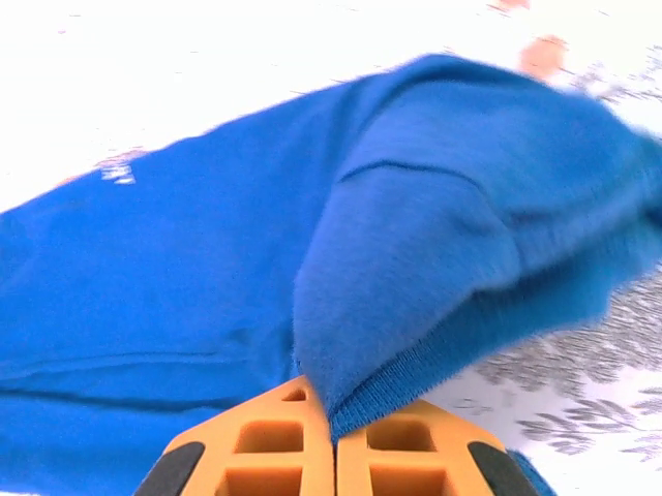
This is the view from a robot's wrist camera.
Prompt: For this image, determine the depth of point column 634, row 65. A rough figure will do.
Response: 7 inches.

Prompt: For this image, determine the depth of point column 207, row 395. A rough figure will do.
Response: 10 inches.

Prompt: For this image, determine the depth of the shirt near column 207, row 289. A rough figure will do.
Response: 10 inches.

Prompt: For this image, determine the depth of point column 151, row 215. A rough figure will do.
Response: 10 inches.

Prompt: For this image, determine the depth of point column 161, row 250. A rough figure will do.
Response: 10 inches.

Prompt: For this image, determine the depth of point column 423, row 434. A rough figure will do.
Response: 3 inches.

